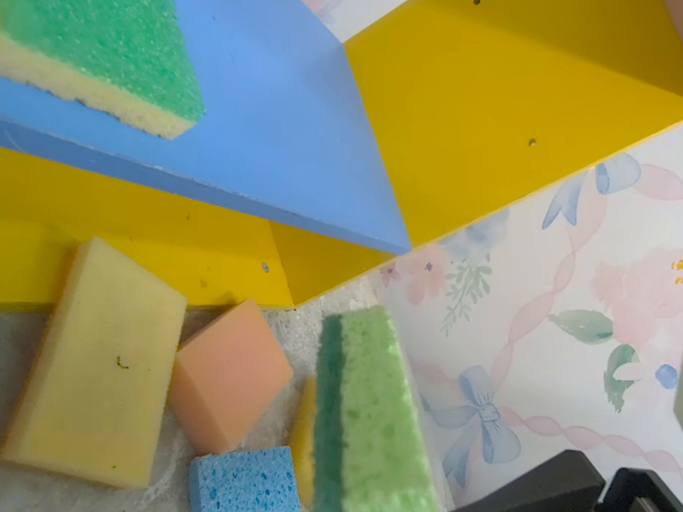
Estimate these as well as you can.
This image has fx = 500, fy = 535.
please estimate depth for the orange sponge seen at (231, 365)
I'd say 35.3 cm.
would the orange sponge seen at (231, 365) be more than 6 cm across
Yes
